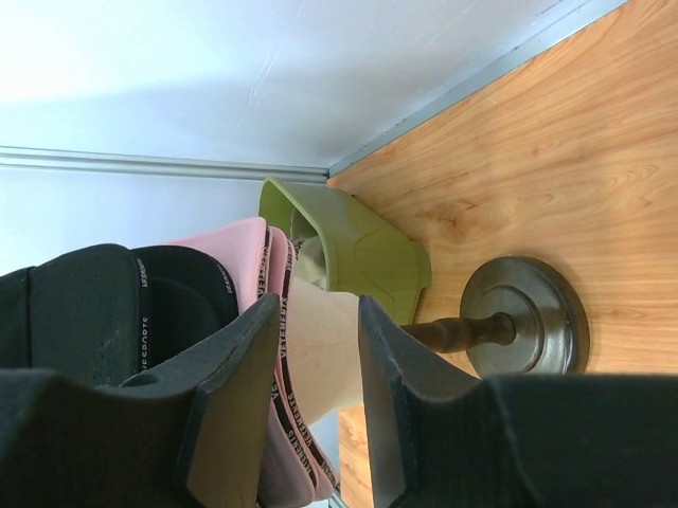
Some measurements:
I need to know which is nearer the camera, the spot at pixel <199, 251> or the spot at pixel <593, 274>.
spot at pixel <199, 251>
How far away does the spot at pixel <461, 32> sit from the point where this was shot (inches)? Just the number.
16.8
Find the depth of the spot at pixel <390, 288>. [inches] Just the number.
21.6
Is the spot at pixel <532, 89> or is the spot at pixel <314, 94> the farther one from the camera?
spot at pixel <314, 94>
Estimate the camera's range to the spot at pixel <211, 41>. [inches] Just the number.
16.9
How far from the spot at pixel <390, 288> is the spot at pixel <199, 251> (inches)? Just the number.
15.3
